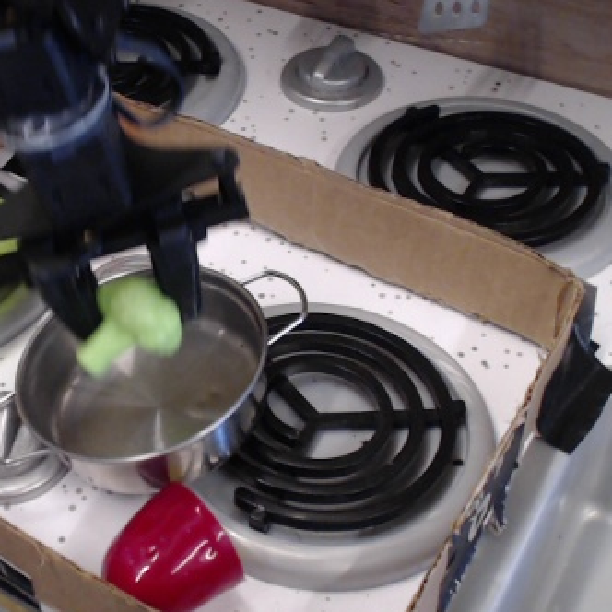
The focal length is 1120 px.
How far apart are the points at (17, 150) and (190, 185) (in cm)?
6.3
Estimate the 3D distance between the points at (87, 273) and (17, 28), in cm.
12.7
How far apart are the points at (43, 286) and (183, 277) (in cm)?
4.9
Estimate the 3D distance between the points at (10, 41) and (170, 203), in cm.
9.2
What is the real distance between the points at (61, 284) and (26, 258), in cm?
1.5
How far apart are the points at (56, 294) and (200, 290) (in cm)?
5.2
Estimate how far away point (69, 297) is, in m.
0.399
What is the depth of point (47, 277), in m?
0.389
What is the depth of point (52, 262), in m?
0.388
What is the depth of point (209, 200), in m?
0.391
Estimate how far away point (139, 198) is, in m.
0.375
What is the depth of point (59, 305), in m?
0.402
